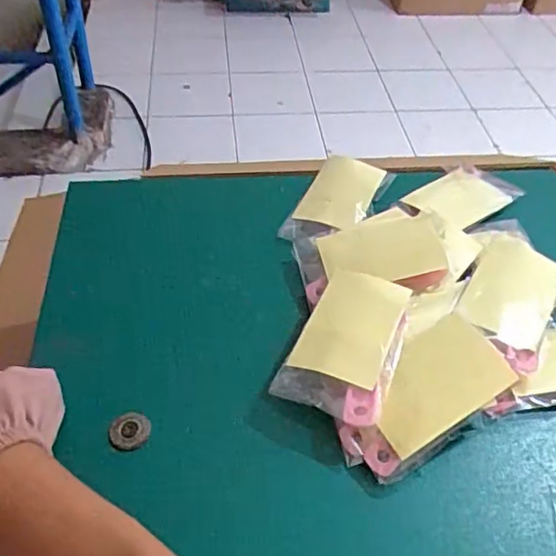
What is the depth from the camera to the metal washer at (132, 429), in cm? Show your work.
Edge pixels: (108, 431), (151, 431)
Actual size across the view: about 2.7 cm
Size in pixels = 151 - 108 = 43 px
Focal length: about 580 px
Distance from the camera = focal length * actual size / size in pixels = 580 * 2.7 / 43 = 36.4 cm
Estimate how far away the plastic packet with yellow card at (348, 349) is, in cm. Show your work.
Edge pixels: (372, 275), (321, 410)
Actual size across the view: about 9.7 cm
Size in pixels = sqrt((372 - 321)^2 + (410 - 275)^2) = 144 px
Distance from the camera = focal length * actual size / size in pixels = 580 * 9.7 / 144 = 39.1 cm
